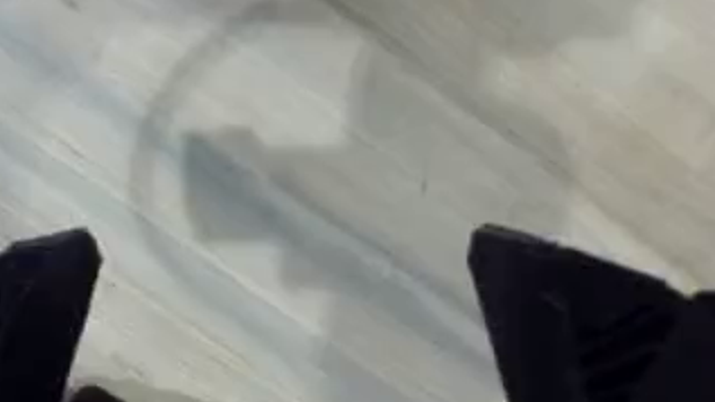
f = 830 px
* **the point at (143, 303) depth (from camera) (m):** 0.44
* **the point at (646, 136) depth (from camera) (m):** 0.44
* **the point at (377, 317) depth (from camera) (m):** 0.45
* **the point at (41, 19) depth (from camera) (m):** 0.40
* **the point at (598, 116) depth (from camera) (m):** 0.43
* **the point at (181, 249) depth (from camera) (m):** 0.44
